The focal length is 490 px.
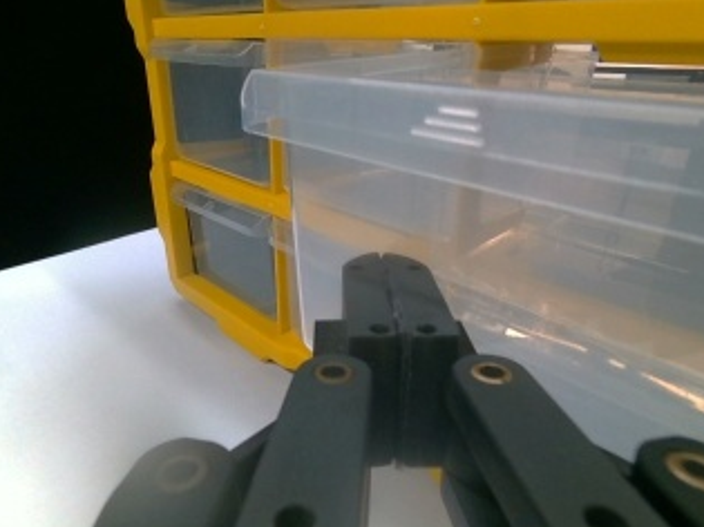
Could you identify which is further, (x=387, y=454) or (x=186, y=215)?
(x=186, y=215)

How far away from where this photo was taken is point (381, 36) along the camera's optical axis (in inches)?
7.75

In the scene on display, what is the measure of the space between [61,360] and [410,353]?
32.7 centimetres

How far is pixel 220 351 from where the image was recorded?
34.3 centimetres

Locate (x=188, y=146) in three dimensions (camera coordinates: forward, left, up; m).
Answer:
(0.343, 0.116, 0.084)

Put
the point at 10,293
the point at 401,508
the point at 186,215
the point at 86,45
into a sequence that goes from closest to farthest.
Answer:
the point at 401,508
the point at 186,215
the point at 10,293
the point at 86,45

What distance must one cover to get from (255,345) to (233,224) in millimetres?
84

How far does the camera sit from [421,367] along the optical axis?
3.33 inches

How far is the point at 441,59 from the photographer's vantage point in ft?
0.60

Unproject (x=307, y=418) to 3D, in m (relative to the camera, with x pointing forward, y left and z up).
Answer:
(0.064, 0.006, -0.020)

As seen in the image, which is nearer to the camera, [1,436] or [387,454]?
[387,454]

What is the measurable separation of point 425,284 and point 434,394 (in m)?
0.03

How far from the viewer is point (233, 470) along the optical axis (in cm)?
5.7

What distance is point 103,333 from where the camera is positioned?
360 mm

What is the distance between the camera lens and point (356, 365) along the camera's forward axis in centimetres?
7.5

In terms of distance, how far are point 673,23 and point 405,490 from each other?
0.708 ft

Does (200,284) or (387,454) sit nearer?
(387,454)

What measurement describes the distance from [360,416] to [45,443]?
27.2cm

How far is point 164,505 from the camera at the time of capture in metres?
0.05

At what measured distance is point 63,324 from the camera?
1.212 feet

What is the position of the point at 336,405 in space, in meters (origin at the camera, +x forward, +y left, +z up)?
(0.066, 0.002, -0.019)

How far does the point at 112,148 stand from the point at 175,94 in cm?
53.2

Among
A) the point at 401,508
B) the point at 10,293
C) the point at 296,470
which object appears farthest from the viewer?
the point at 10,293
